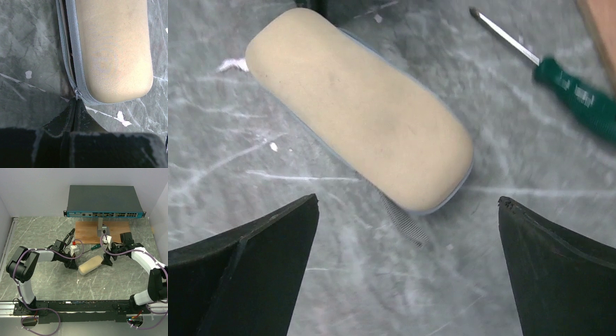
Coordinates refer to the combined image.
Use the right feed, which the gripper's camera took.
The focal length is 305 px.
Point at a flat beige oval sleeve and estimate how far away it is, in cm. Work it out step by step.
Pixel: (360, 111)
Endpoints: (265, 27), (453, 195)
Size in pixels = sqrt((453 - 265)^2 + (195 - 27)^2) = 252 px
Real size: about 17.3 cm
Distance from the camera = focal length * real size / size in pixels = 305 * 17.3 / 252 = 20.9 cm
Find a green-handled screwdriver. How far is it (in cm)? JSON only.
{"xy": [584, 104], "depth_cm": 22.2}
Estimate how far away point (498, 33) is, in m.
0.251
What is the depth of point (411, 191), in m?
0.193
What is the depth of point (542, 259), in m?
0.094
